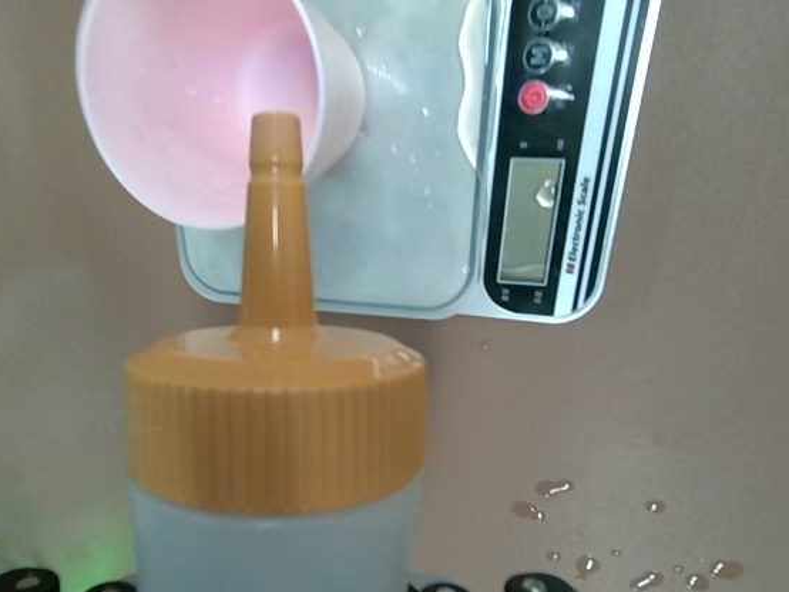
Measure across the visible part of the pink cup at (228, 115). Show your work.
Physical size ~ 9.5 cm
Edges: (83, 115), (362, 115)
Apparent size = 362 - 83 = 279 px
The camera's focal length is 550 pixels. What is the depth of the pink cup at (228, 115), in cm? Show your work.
Depth = focal length * physical size / apparent size = 550 * 9.5 / 279 = 18.7 cm
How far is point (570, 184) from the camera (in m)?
0.23
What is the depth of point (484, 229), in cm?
23.9
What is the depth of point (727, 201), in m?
0.23
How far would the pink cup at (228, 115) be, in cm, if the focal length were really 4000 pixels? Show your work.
Depth = focal length * physical size / apparent size = 4000 * 9.5 / 279 = 136.2 cm
